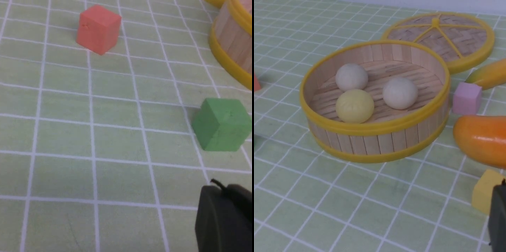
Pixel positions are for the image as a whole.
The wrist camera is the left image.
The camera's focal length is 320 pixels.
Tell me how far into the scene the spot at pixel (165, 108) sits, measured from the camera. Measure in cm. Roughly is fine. The distance from the camera to the spot at pixel (165, 108) is 33 cm.
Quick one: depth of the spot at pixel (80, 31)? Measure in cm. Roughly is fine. The spot at pixel (80, 31) has a depth from the camera of 36 cm.
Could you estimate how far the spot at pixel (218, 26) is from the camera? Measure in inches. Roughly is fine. From the lens, the spot at pixel (218, 26) is about 17 in away.
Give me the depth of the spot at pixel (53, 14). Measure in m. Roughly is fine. From the lens, the spot at pixel (53, 14) is about 0.41 m away.
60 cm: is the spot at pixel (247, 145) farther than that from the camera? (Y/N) N
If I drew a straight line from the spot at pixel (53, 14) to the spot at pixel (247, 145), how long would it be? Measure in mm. The estimated distance from the spot at pixel (247, 145) to the spot at pixel (53, 14) is 285 mm.
